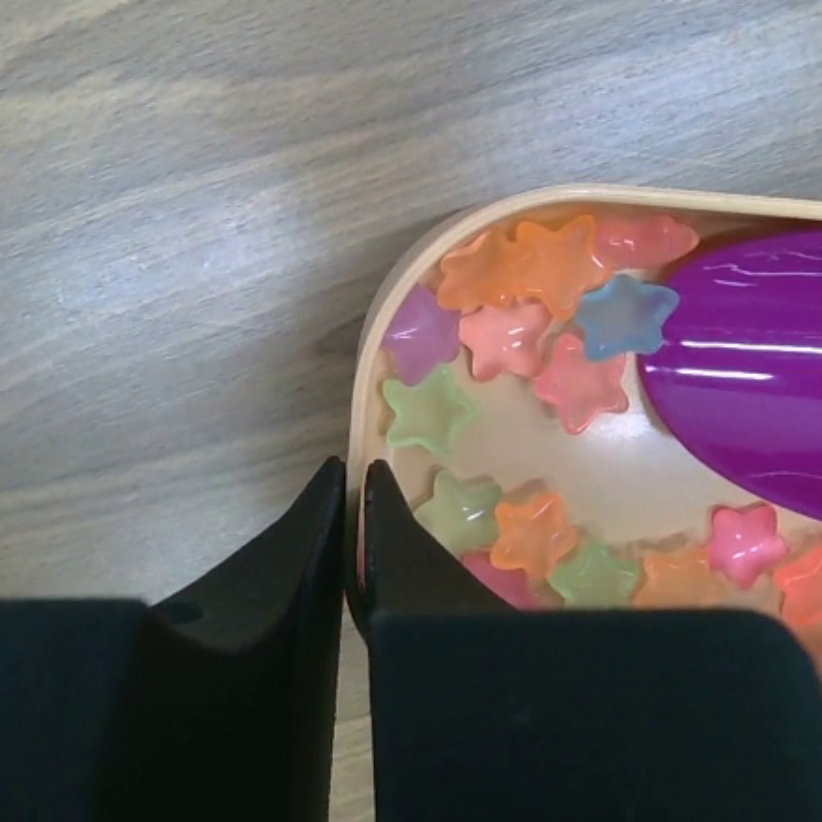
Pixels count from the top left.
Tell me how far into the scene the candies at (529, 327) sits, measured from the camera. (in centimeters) 15.9 cm.
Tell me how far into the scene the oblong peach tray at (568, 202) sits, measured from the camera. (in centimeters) 15.1 cm.
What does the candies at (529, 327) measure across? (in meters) 0.018 m.
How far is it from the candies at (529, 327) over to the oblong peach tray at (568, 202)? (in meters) 0.027 m.
